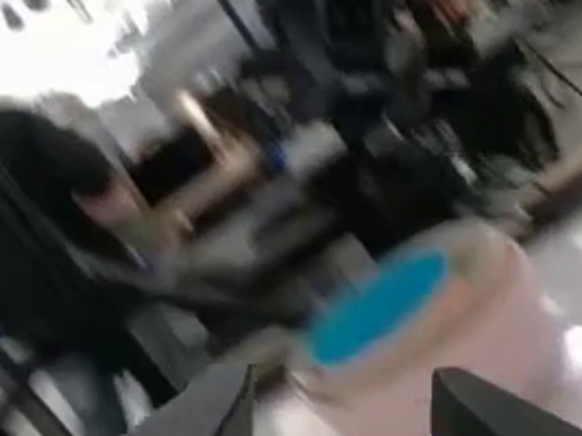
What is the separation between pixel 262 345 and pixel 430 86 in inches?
15.76

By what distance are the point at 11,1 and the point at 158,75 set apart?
910mm

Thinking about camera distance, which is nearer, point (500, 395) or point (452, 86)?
point (500, 395)

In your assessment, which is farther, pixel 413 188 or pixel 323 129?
pixel 413 188

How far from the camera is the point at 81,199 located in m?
1.227

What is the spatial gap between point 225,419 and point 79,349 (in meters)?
0.757

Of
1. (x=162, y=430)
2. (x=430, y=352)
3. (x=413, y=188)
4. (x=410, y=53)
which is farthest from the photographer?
(x=413, y=188)

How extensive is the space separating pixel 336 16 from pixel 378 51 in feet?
0.166

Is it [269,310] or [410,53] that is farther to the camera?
[269,310]

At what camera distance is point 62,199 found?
121.6cm

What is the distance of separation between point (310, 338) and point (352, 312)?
3.8 cm

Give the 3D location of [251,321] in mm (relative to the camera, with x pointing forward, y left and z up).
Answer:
(779, 44, -116)

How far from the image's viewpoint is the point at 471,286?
459 millimetres

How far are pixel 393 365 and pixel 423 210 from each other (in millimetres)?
319

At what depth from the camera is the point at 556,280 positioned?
2.076 feet

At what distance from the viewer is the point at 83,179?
4.005 feet

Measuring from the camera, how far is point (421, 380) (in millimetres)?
431

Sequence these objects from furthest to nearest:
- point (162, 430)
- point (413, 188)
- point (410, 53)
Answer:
point (413, 188) → point (410, 53) → point (162, 430)

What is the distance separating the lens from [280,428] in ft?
2.329

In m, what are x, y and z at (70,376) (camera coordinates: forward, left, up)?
(0.821, 0.262, -0.188)

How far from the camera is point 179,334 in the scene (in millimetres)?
828

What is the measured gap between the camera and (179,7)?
399.7 centimetres

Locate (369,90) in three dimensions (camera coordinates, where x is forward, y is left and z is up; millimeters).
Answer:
(568, -61, 100)
